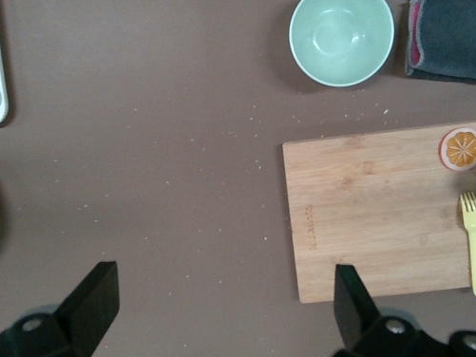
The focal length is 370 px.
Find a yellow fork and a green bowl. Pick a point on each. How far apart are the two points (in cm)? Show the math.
Yellow fork: at (470, 206), depth ≈ 48.7 cm
Green bowl: at (341, 24), depth ≈ 45.4 cm
Offset across the image ≈ 29.5 cm
Depth offset = 48.7 - 45.4 = 3.3 cm
Distance = √(offset across the image² + depth offset²) = √(29.5² + 3.3²) = 29.7 cm
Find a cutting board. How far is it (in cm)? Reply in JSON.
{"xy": [372, 197], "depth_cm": 49.7}
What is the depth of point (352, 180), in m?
0.493
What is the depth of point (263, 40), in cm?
47.6
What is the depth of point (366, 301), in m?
0.119
